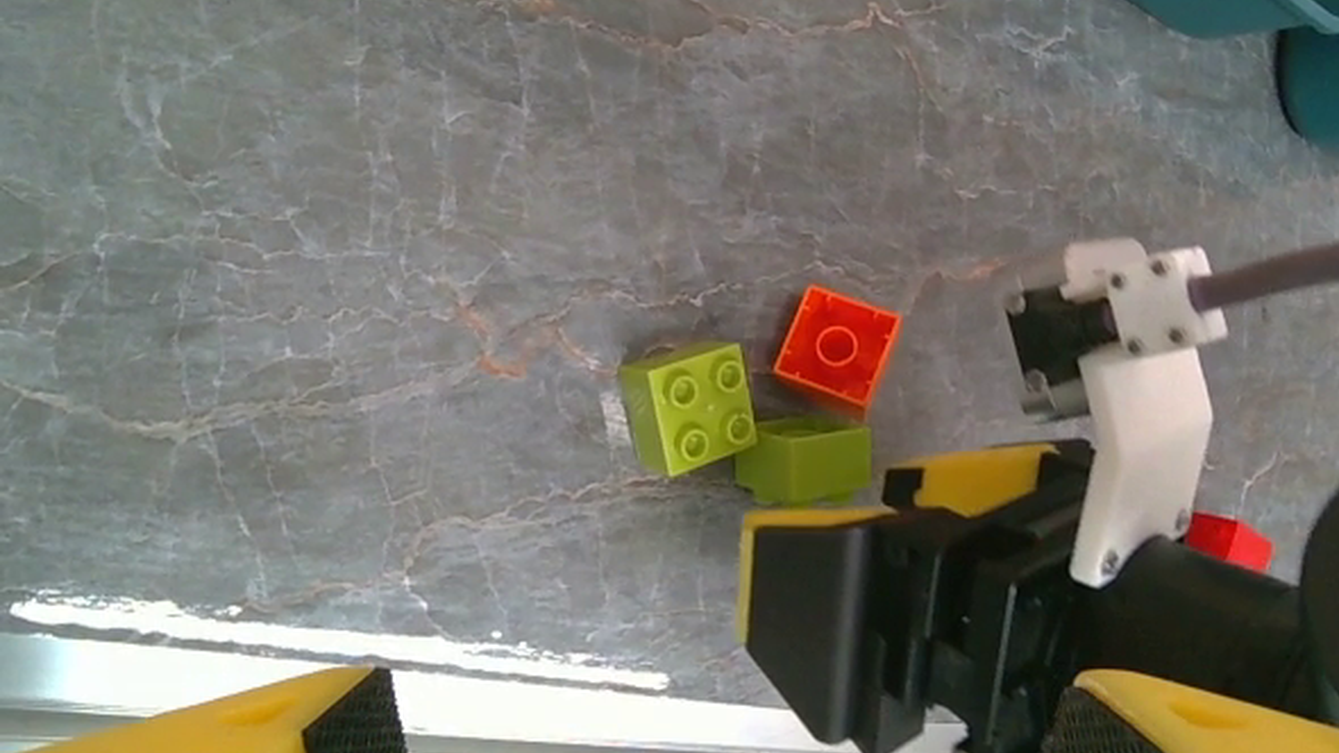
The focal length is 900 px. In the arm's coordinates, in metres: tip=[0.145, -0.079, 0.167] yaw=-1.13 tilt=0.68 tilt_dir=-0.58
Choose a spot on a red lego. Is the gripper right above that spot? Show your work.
Red lego: pixel (840, 339)
Spot straight below the gripper: (369, 462)
Offset right in the image ≈ 0.142 m
Offset up in the image ≈ 0.025 m
Image right, in the arm's axes = (cos(yaw), sin(yaw)) = (cos(-1.13), sin(-1.13)) = (0.427, -0.904)
Image up, in the arm's axes = (-sin(yaw), cos(yaw)) = (0.904, 0.427)
Move = offset right × image right + offset up × image up = 0.142 × (0.427, -0.904) + 0.025 × (0.904, 0.427) = (0.083, -0.118) m
Goal = tip + move = (0.145, -0.079) + (0.083, -0.118) = (0.228, -0.197) m
Distance to move = √(0.083² + (-0.118)²) = 0.144 m
Lined up (within 0.02 m)? 0.144 ≥ 0.02, so no
